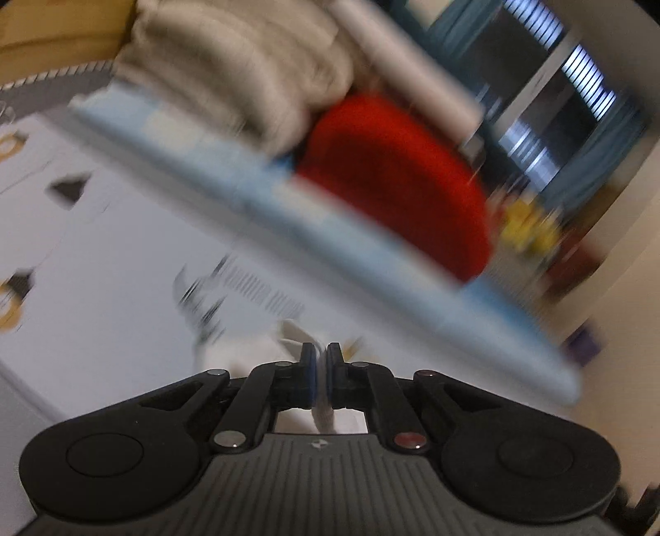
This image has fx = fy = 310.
- Give me the depth of the point at 420,38. (in cm)
- ~60.5 centimetres
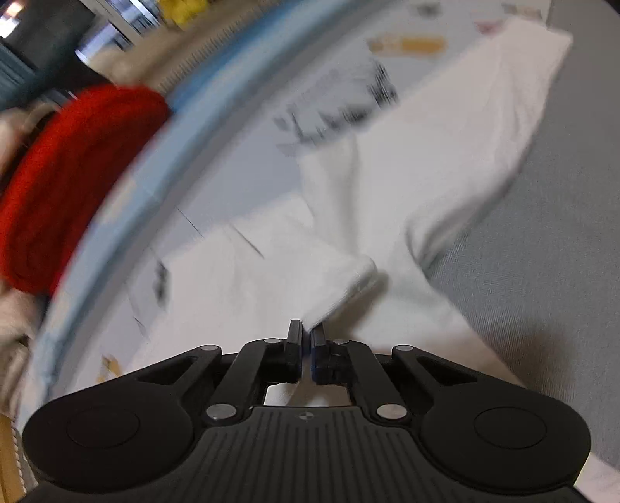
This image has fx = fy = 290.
- Give me the depth of the point at 541,278. (in cm)
- ~15.1 centimetres
